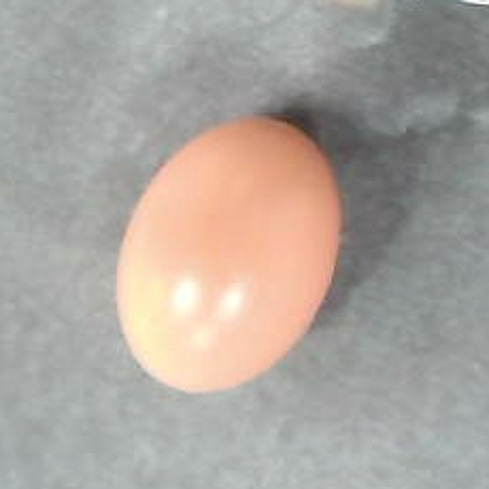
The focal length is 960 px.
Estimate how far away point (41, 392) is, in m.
0.23
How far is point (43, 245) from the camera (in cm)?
23.2
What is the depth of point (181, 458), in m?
0.22
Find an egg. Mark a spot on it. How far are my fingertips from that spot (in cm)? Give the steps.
Where the fingertips would meet: pixel (201, 311), depth ≈ 13.4 cm
Egg: pixel (230, 247), depth ≈ 18.6 cm
Forward = object depth - fingertip depth = 18.6 - 13.4 = 5.2 cm
Right of the fingertips ≈ 0.6 cm
Down from the fingertips ≈ -0.2 cm
Total distance = sqrt(forward^2 + right^2 + down^2) = sqrt(5.2^2 + 0.6^2 + (-0.2)^2) = 5.2 cm
